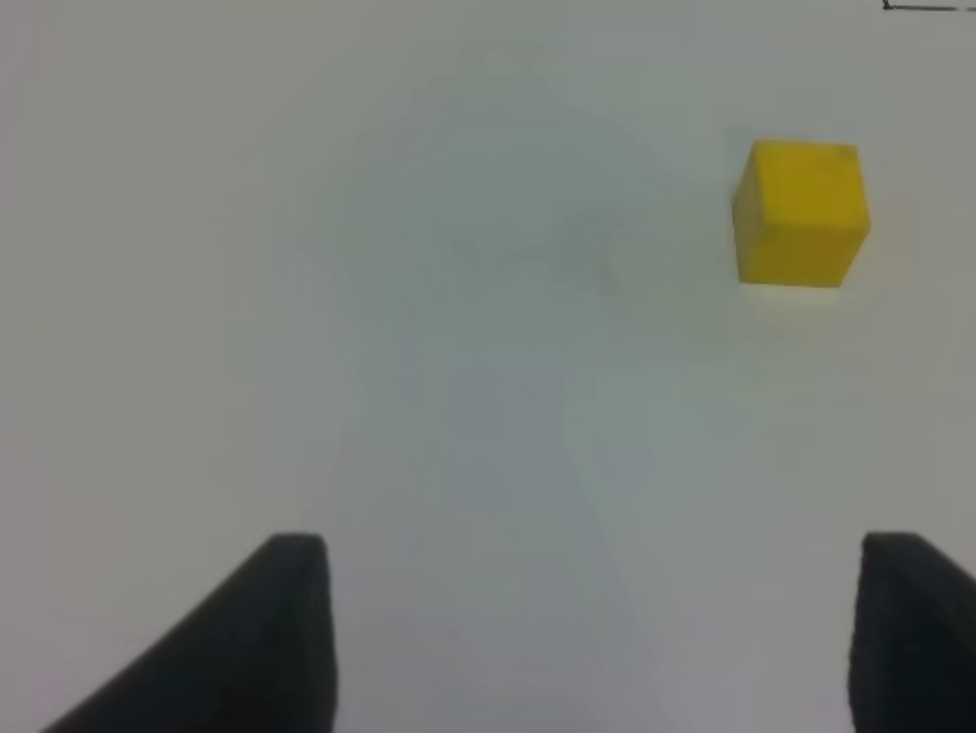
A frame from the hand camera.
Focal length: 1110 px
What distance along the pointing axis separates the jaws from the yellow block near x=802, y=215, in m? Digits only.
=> 0.270
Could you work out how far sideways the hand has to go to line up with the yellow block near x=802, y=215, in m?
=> right by 0.079
